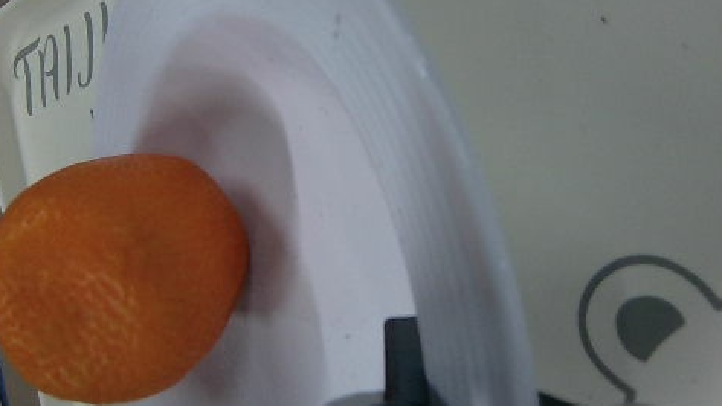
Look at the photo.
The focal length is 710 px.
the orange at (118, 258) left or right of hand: left
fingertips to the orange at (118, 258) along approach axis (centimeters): 1.6
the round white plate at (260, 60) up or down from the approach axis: up
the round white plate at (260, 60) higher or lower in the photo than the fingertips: higher
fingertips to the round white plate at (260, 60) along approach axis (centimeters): 2.0
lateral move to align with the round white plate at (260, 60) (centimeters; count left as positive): 4.0
